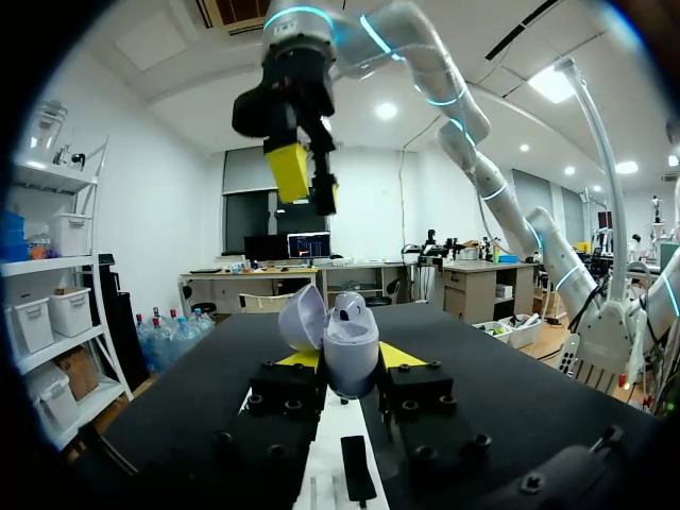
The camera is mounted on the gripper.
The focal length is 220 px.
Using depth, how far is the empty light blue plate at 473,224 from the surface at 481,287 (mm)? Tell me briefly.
I don't see any empty light blue plate in this image.

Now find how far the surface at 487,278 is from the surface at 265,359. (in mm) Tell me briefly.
Best guess: 1923 millimeters.

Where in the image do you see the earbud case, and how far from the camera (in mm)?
351,344, 90 millimeters

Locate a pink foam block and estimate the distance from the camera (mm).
I can't answer that: there isn't a pink foam block in the photo.

